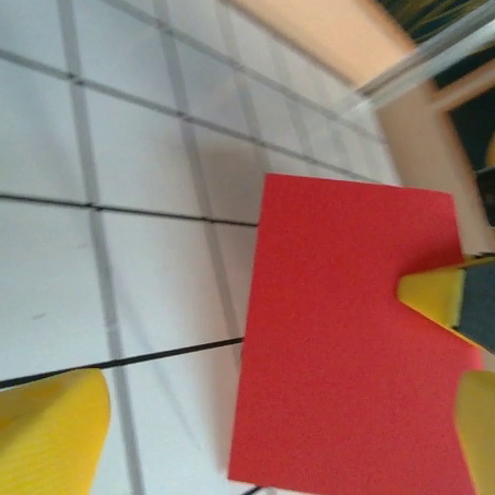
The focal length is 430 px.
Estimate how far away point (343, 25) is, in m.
0.67
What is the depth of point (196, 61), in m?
0.43
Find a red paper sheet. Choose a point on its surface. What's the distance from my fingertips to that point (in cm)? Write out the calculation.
Where the fingertips would meet: at (281, 392), depth: about 9.4 cm
Red paper sheet: at (350, 375), depth: about 26.2 cm
Forward = object depth - fingertip depth = 26.2 - 9.4 = 16.8 cm
Right of the fingertips: about 4.5 cm
Down from the fingertips: about 5.1 cm
Straight-line distance = sqrt(forward^2 + right^2 + down^2) = sqrt(16.8^2 + 4.5^2 + 5.1^2) = 18.1 cm
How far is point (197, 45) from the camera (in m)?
0.44
